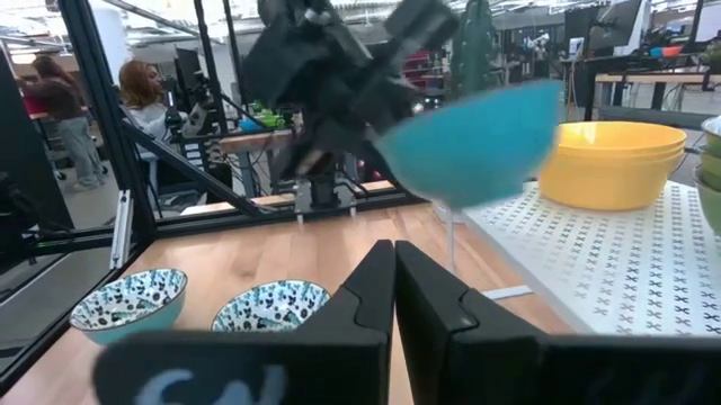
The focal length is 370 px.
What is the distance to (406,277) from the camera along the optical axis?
0.088m

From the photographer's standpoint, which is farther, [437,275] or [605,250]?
[605,250]

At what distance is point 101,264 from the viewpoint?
0.713m

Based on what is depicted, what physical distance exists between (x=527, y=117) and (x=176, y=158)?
2.459 ft

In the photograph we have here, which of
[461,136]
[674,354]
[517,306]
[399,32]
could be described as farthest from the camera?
[517,306]

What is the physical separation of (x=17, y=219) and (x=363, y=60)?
2.891 feet

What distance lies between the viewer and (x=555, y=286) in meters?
0.238

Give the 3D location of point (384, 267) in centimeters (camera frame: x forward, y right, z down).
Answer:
(8.5, 0.6, 1.5)

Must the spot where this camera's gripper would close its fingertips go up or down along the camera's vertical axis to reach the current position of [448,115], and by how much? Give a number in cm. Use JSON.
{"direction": "up", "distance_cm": 6.6}

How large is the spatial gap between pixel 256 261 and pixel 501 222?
1.485 ft

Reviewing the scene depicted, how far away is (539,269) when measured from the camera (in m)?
0.260

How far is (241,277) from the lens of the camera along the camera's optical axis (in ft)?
1.990

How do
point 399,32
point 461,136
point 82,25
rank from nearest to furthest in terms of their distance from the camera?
point 461,136, point 399,32, point 82,25

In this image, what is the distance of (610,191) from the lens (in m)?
0.330

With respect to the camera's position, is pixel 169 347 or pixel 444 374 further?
pixel 444 374

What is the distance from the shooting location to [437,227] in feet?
2.299

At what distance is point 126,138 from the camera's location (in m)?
0.715

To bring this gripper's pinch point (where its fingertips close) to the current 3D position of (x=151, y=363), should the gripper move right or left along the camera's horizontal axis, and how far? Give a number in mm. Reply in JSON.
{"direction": "left", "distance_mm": 32}

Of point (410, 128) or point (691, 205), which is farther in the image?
point (691, 205)

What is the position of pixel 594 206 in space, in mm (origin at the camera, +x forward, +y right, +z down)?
(342, 219, 3)

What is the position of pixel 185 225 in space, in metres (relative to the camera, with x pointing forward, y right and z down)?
(0.818, -0.391, 0.049)

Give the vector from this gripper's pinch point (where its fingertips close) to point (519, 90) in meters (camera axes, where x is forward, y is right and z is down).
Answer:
(0.085, 0.074, -0.078)

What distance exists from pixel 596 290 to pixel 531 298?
0.859ft

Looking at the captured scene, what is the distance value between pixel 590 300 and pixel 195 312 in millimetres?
489

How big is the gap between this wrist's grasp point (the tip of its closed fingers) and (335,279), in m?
0.473

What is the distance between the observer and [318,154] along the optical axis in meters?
0.310
